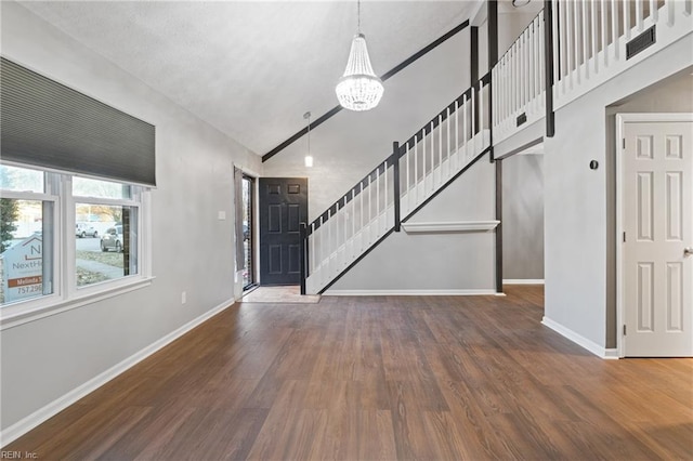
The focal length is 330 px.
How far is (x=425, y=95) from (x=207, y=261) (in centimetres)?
514

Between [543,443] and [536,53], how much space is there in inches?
169

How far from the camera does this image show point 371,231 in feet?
18.9

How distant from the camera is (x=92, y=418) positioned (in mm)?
2150

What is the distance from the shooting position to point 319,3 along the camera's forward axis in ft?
11.9

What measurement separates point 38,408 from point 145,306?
3.78 feet

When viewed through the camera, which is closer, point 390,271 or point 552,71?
point 552,71

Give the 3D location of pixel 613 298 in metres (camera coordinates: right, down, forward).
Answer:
(2.44, 0.62, 3.03)

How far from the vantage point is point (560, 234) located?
3707mm

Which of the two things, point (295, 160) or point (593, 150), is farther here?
point (295, 160)

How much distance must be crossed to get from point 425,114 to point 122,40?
5.33m

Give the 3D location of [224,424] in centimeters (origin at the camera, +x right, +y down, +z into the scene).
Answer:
(-76, 121, 207)

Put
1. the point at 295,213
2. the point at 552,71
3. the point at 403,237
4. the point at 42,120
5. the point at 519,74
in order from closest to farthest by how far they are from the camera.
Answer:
the point at 42,120 → the point at 552,71 → the point at 519,74 → the point at 403,237 → the point at 295,213

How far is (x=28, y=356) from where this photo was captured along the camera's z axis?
203cm

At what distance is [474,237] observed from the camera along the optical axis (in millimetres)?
5617

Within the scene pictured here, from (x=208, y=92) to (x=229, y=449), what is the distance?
138 inches

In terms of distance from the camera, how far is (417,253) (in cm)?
566

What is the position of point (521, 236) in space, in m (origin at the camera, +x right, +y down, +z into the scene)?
(3.49, 0.12, 6.61)

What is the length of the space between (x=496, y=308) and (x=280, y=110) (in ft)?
14.5

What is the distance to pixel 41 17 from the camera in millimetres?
2125

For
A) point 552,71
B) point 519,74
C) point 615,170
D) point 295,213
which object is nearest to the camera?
point 615,170

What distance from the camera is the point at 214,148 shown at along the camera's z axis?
4602 mm

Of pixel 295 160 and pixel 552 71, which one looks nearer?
pixel 552 71
